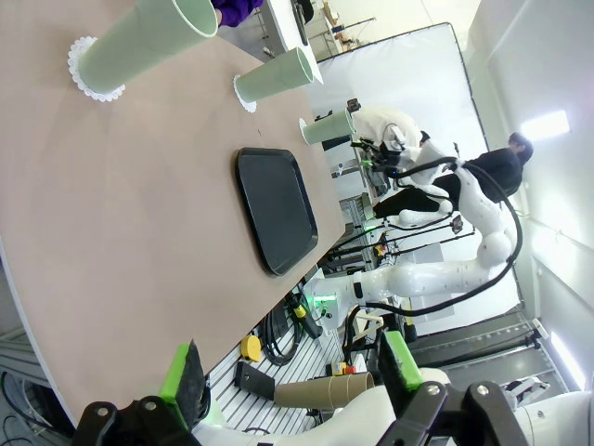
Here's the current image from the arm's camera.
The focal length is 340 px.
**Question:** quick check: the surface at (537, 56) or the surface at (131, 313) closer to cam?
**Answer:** surface at (131, 313)

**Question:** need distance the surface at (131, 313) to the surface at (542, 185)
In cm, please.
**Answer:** 461.5

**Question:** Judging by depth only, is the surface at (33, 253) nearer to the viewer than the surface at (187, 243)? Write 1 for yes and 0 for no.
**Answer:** 1

